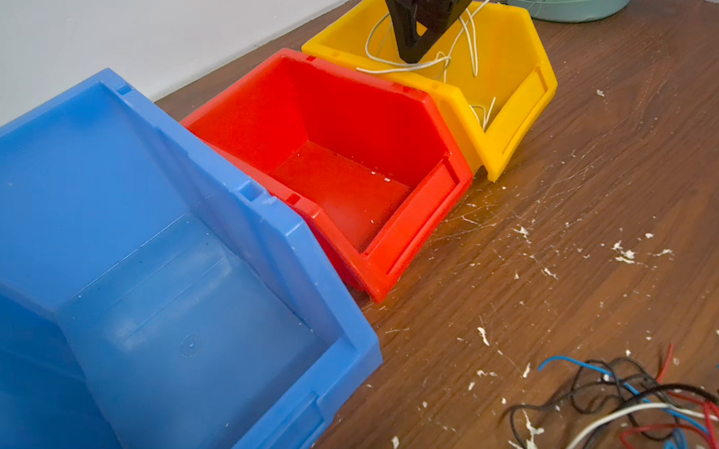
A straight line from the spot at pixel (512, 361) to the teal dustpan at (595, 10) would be 41.7 cm long.
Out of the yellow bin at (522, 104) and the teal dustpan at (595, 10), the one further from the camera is the teal dustpan.
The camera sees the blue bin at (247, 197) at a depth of 16.9 cm.
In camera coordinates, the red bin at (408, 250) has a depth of 23.1 cm.
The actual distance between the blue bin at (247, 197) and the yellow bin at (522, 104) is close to 23.7 cm.
